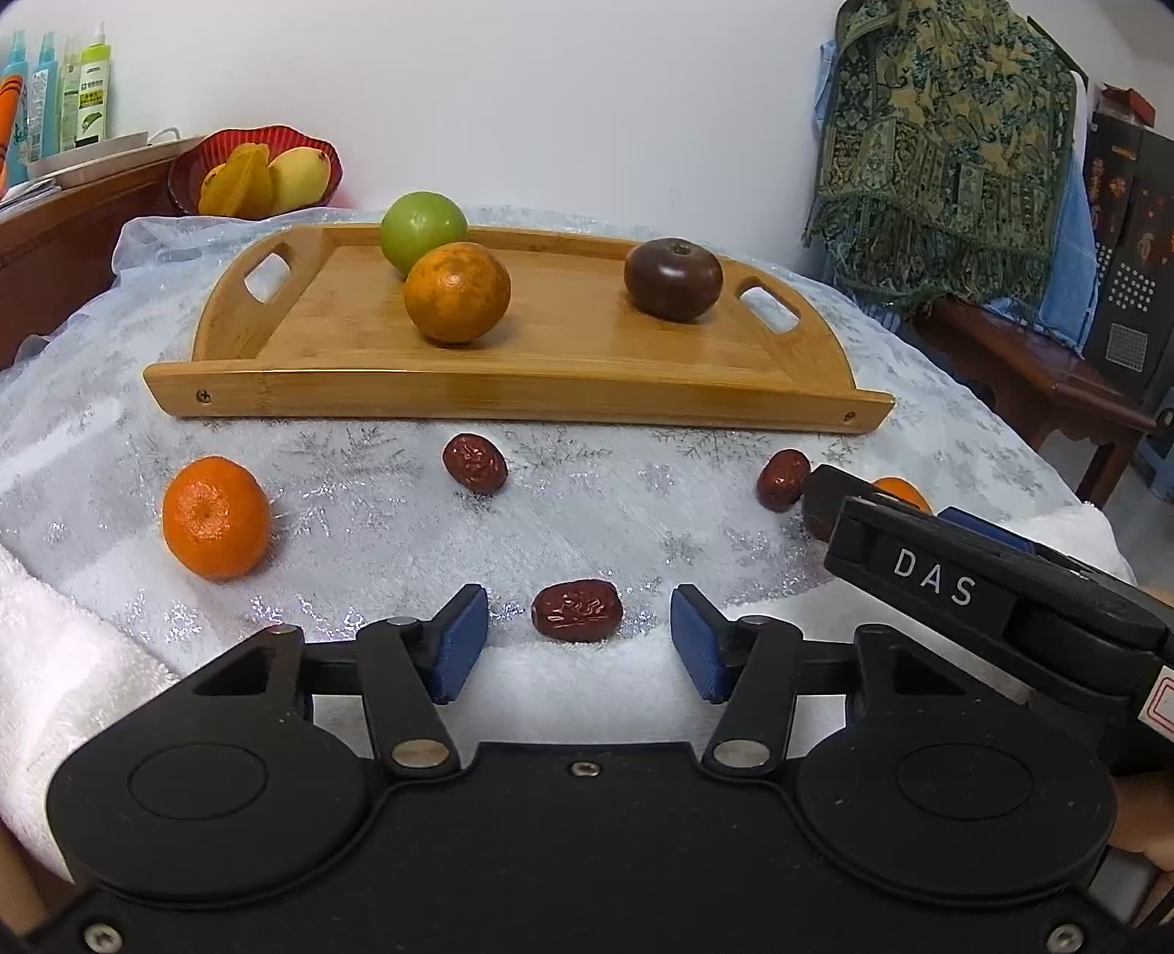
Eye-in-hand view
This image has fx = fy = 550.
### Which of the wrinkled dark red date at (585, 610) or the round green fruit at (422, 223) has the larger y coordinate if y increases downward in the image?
The wrinkled dark red date.

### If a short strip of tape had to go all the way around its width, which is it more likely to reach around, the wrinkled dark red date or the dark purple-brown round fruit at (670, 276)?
The wrinkled dark red date.

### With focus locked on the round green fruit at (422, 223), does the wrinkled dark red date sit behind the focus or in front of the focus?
In front of the focus.

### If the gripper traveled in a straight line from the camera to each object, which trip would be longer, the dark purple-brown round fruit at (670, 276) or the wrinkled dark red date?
The dark purple-brown round fruit.

